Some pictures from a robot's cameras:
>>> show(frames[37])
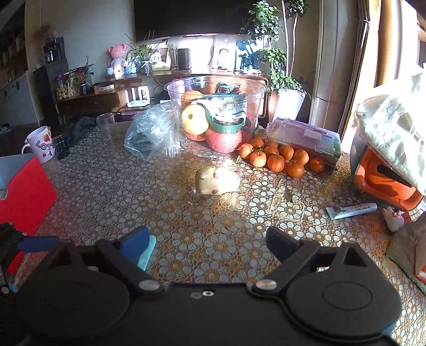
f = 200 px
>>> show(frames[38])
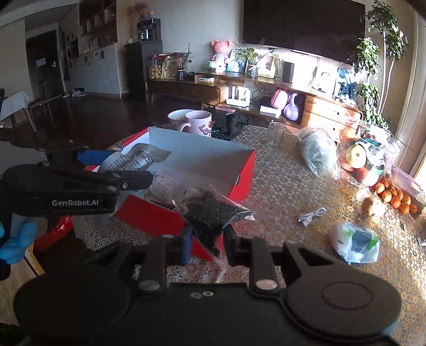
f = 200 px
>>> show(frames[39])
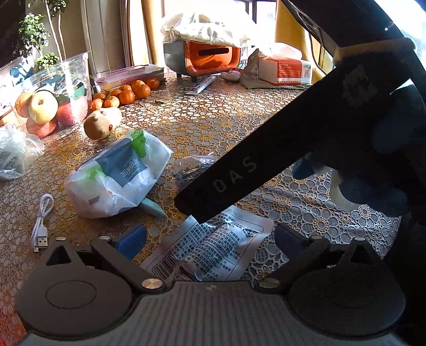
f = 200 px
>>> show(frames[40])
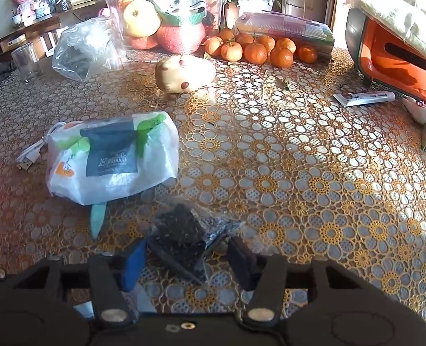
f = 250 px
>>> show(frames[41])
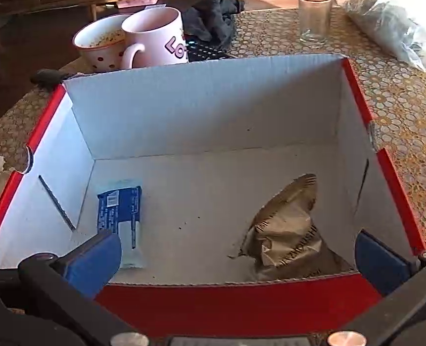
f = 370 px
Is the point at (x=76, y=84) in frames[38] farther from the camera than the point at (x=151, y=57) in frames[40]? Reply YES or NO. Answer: YES
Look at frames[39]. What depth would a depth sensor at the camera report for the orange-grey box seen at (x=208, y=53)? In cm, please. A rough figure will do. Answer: 46 cm
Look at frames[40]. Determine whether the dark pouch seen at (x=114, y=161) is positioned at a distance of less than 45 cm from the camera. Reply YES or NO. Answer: YES
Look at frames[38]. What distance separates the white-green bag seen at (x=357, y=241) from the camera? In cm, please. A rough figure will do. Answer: 29 cm
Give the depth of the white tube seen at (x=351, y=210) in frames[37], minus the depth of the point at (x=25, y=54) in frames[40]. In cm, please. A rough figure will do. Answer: -6 cm
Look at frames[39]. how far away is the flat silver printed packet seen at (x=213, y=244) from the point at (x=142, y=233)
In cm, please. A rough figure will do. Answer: 5 cm
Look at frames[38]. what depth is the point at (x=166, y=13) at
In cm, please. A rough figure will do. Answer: 191 cm
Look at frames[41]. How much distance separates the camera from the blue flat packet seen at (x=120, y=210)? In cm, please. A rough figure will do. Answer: 35 cm
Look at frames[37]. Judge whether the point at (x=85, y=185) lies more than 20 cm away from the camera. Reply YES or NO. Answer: YES
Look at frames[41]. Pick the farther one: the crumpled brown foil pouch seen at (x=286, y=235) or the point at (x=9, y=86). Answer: The point at (x=9, y=86)
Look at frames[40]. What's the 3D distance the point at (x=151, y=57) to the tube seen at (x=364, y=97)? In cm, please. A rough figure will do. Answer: 35 cm
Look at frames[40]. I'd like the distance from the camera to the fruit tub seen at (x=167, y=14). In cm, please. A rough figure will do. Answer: 34 cm
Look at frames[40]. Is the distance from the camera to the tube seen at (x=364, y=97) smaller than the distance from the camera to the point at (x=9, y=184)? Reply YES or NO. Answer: NO
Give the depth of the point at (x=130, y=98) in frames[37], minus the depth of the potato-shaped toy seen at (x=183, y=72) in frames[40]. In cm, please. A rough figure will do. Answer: 156 cm
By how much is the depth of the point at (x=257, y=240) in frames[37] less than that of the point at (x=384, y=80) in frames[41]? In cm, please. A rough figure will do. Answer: 19 cm
